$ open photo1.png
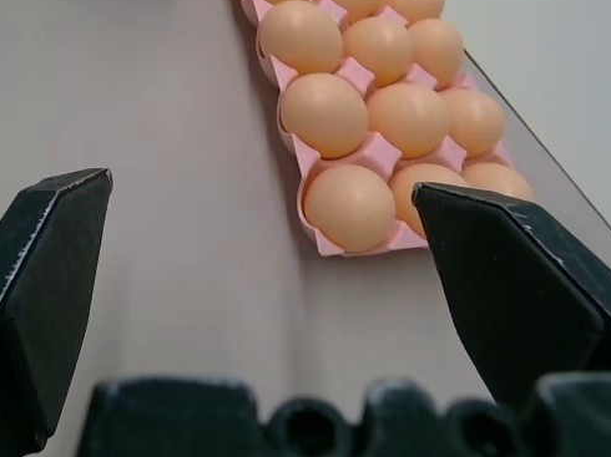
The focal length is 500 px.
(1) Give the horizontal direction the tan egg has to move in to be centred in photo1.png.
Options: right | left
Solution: left
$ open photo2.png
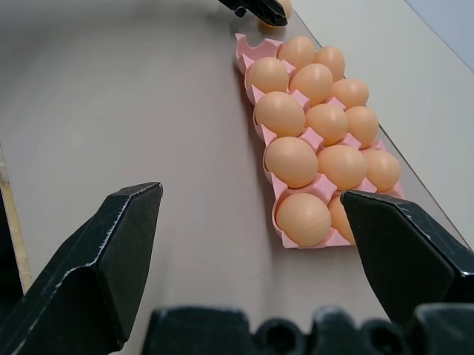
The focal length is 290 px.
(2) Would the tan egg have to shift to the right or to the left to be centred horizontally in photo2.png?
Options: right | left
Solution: left
